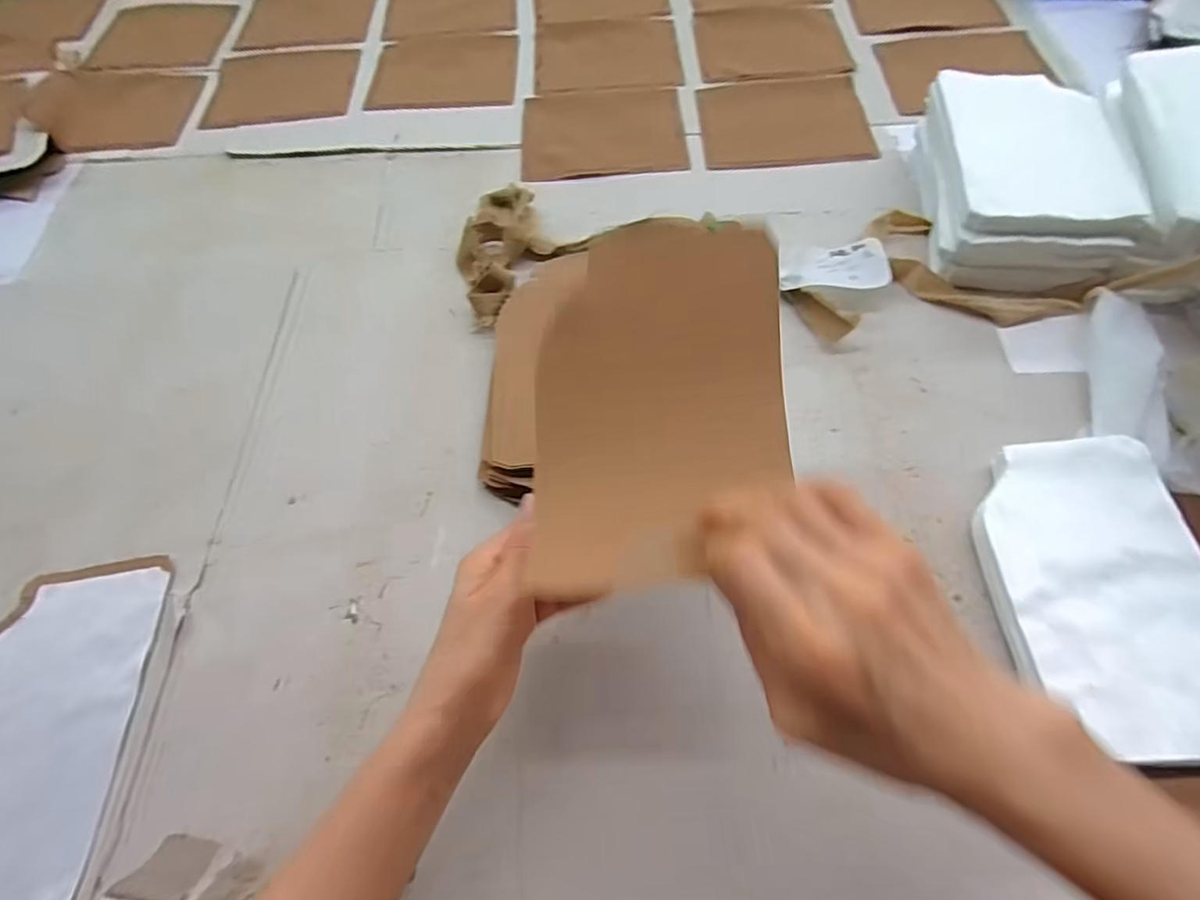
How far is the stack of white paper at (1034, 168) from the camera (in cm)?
51.7
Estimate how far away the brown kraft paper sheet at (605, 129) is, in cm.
67.0
